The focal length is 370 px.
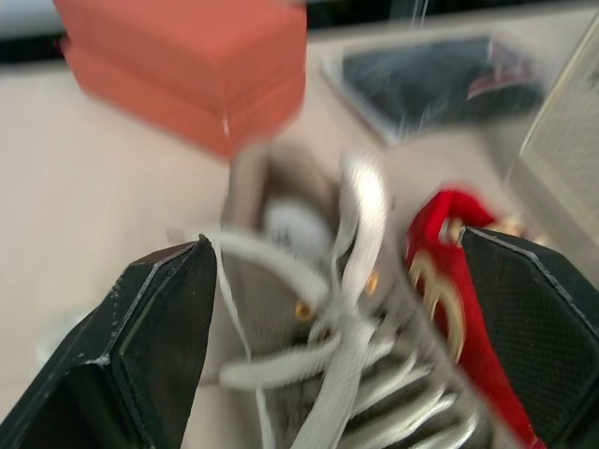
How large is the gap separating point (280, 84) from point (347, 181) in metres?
0.192

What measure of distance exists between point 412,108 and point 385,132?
0.032 meters

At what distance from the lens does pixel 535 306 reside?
2.72 inches

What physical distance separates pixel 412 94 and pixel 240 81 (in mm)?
148

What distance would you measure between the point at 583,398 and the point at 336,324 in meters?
0.076

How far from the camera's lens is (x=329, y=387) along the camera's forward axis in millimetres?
115

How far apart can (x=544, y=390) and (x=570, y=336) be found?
0.014 metres

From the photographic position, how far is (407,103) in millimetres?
308

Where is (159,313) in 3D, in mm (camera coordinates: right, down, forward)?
(-25, 16, 64)

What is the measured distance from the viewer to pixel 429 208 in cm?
21.5

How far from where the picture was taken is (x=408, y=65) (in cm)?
34.4

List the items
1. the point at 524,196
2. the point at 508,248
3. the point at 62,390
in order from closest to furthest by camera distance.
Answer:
the point at 62,390 < the point at 508,248 < the point at 524,196

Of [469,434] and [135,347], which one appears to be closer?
[135,347]

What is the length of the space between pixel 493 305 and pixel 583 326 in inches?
1.09

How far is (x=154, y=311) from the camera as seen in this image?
2.49 inches

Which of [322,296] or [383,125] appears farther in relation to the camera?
[383,125]

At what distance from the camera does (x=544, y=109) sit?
250 millimetres

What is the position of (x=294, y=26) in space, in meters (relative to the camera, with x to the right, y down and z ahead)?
(-0.006, -0.149, 0.281)

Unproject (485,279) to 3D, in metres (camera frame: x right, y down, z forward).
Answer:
(0.045, 0.014, 0.090)

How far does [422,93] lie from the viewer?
1.032ft

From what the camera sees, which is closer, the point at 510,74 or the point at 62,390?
the point at 62,390

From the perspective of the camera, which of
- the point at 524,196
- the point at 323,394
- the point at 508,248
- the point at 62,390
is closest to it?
the point at 62,390

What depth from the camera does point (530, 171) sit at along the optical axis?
0.263m
